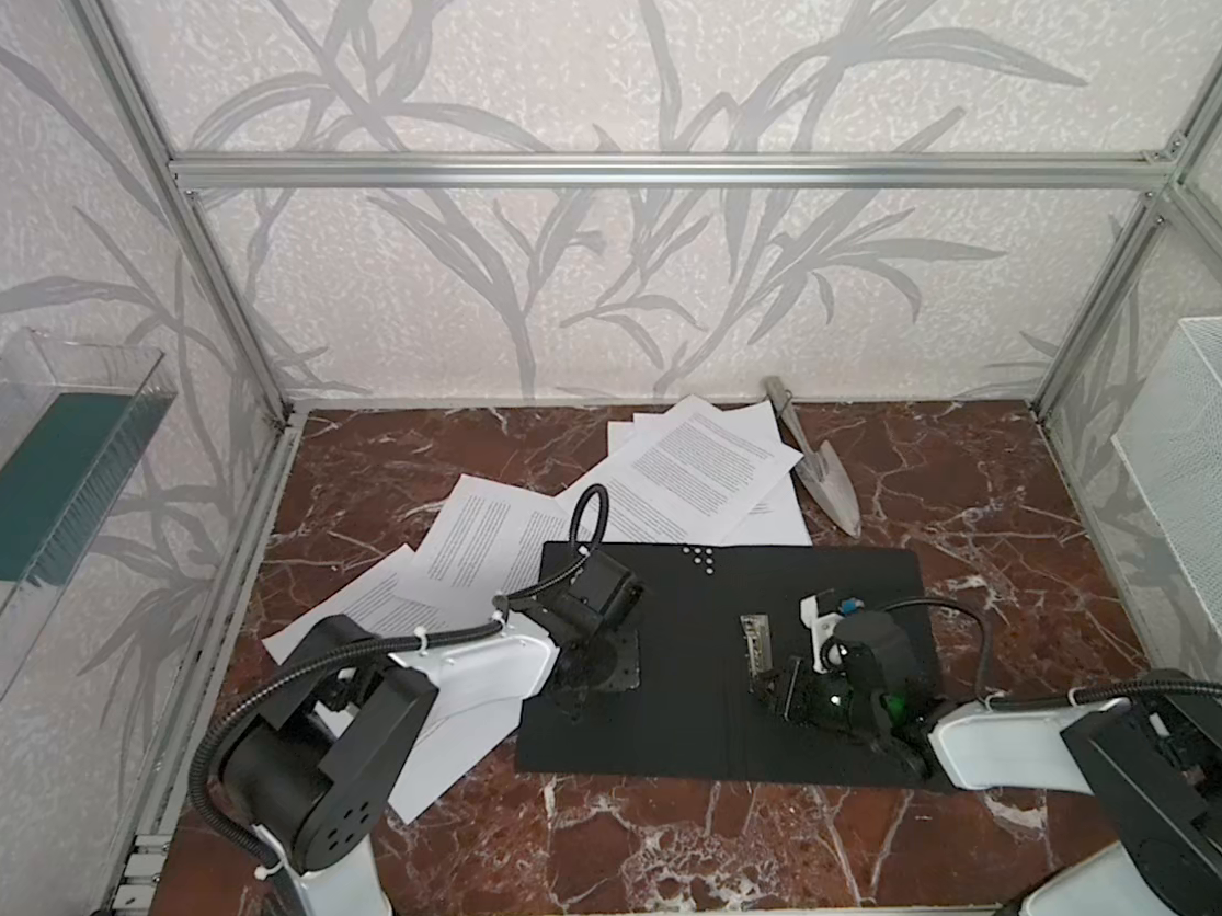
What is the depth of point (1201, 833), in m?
0.454
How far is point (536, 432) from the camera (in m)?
1.215
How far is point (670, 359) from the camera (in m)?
1.226
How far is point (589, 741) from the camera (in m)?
0.897
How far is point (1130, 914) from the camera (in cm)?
54.3
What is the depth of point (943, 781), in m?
0.681
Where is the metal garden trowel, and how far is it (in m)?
(819, 464), 1.161 m
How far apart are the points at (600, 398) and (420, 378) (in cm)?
27.9
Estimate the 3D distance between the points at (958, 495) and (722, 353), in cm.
39.5
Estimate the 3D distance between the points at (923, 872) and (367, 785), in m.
0.612
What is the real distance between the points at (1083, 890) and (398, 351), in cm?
103.3
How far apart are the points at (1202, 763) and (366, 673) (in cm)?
54.3
